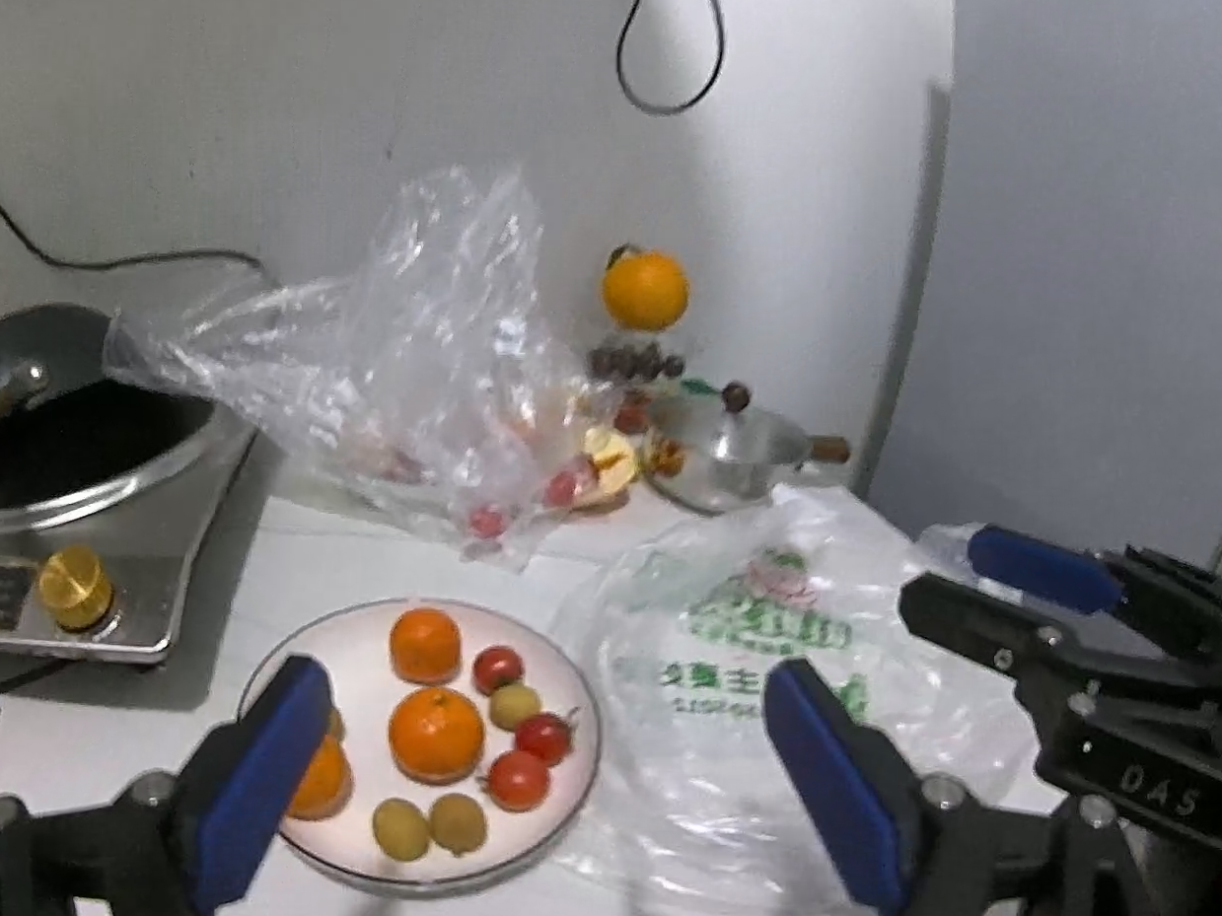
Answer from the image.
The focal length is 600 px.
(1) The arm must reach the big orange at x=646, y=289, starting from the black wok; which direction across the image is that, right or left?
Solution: Right.
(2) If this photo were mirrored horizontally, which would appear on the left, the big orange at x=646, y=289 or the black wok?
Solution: The big orange.
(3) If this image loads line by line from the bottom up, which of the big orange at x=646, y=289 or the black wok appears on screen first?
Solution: The black wok.
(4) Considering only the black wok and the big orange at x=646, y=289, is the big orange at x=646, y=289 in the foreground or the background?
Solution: The background.
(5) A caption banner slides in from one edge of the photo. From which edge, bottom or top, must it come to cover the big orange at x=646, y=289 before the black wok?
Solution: Top.
